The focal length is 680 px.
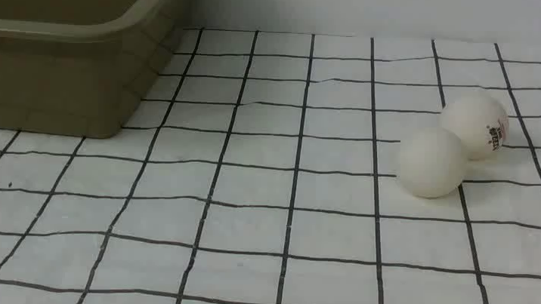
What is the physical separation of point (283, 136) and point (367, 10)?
0.18 metres

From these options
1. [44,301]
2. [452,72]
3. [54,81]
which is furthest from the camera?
[452,72]

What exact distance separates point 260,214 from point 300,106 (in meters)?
0.12

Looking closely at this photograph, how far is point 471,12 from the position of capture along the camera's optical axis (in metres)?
0.57

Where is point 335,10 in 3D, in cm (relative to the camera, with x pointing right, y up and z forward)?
(5.3, 11.8, 58.0)

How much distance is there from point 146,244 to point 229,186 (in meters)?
0.07

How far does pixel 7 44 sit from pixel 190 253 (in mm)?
165

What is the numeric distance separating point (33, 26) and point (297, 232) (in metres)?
0.19

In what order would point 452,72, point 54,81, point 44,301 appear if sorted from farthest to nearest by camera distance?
point 452,72, point 54,81, point 44,301

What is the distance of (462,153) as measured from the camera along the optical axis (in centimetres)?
40.4

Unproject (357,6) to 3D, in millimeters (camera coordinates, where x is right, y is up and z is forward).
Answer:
(71, 120, 577)

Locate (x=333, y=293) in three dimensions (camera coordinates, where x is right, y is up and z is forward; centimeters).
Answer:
(3.1, -7.0, 34.2)

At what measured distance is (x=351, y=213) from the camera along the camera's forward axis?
0.39m

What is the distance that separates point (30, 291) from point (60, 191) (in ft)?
0.26

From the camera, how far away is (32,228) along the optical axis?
367mm

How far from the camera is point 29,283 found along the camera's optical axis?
333mm

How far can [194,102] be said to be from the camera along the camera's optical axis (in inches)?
19.19

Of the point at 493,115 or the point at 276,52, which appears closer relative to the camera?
the point at 493,115

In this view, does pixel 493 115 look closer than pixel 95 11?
Yes

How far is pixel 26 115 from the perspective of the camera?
0.43 m

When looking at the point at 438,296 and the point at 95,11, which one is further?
the point at 95,11

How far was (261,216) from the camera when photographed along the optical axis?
0.39 meters

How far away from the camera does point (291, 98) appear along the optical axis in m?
0.50
